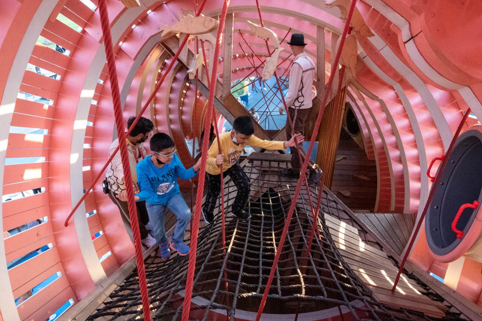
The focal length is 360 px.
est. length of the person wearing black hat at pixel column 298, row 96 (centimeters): 192
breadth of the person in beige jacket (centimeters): 31
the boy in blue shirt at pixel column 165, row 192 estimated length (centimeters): 112
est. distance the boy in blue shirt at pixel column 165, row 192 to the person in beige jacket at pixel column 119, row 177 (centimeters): 55
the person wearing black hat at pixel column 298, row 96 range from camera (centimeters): 492
